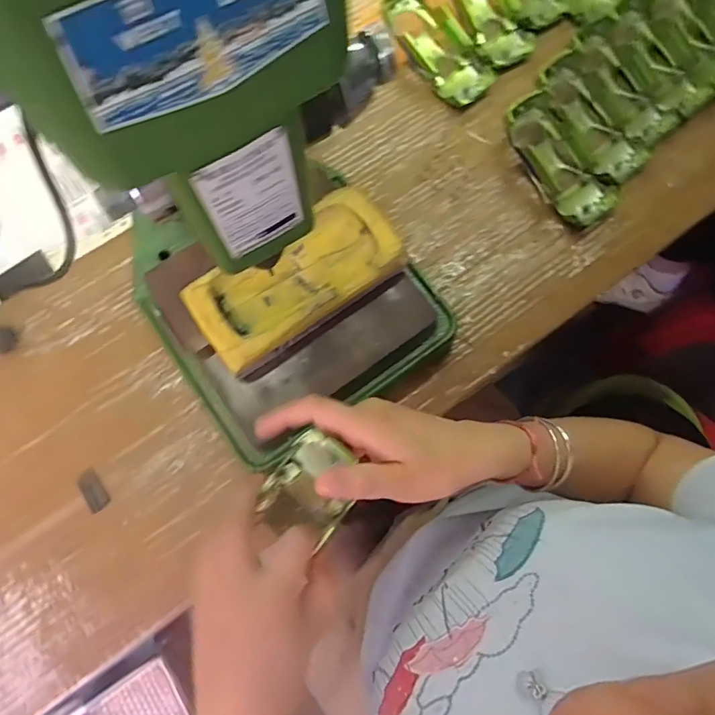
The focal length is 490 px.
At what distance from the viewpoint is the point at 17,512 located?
405 millimetres

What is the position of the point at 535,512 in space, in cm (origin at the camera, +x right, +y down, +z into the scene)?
(11.6, 10.1, 32.2)

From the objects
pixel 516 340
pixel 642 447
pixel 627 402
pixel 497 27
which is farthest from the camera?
pixel 627 402

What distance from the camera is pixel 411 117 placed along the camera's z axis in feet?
1.645

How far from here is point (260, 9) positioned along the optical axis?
130 mm

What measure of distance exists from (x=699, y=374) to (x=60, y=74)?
123.2 centimetres

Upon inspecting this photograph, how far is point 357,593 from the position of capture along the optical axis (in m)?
0.549

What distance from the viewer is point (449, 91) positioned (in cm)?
50.4

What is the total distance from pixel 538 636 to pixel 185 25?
0.307 metres

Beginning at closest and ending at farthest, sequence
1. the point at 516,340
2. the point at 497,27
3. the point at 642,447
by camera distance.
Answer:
the point at 642,447 → the point at 516,340 → the point at 497,27

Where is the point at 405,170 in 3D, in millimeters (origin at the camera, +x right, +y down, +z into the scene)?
(48, -188, 494)

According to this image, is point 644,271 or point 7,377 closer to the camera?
point 7,377

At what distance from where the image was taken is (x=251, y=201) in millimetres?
213

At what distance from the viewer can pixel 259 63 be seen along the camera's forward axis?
142 mm

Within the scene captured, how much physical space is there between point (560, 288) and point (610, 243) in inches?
2.93

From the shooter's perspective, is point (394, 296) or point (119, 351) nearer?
point (394, 296)

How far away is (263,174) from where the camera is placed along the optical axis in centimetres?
20.4

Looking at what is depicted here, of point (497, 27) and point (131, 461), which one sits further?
point (497, 27)

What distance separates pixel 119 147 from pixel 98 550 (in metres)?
0.367

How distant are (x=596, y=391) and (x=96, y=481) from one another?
0.895 m

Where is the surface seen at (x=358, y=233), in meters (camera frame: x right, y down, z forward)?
(0.001, -0.098, 0.392)

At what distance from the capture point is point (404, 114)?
50.0 centimetres

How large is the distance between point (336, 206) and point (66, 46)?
0.963ft
